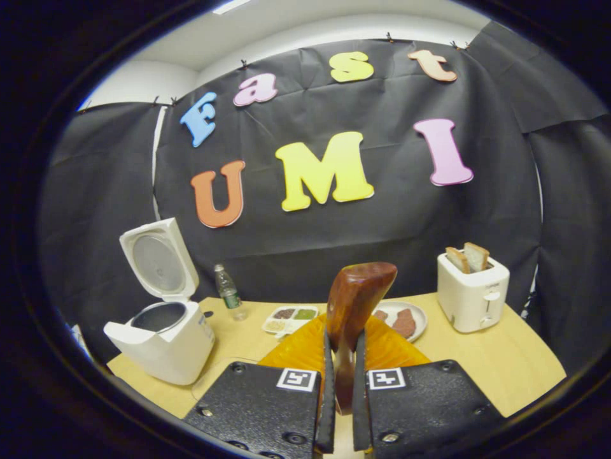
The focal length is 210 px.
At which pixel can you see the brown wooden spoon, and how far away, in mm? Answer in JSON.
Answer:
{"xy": [355, 297], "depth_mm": 87}

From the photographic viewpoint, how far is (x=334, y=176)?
0.73 metres

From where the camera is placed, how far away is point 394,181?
642 millimetres

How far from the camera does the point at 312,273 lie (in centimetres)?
78.1

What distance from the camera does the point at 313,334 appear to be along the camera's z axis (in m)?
0.11

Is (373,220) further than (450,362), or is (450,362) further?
(373,220)

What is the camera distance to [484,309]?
258 mm

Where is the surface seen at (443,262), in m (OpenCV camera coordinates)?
(0.339, 0.095, 0.413)

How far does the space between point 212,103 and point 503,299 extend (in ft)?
4.70

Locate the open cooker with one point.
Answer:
[164, 349]

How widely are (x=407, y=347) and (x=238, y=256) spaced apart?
85.8cm

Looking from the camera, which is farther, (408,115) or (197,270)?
(197,270)

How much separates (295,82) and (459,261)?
1036 mm

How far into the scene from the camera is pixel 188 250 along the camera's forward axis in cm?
87.2

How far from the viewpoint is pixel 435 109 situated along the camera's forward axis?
21.31 inches

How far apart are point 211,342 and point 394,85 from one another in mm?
1219

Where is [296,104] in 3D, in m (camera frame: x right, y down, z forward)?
(-0.067, -0.618, 0.736)

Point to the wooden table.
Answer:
(503, 363)

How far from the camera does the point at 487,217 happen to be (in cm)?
51.8

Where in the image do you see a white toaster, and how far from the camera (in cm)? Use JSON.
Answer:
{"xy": [473, 290], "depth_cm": 26.8}

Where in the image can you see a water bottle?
(227, 290)

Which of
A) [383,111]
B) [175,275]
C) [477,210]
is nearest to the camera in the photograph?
[175,275]
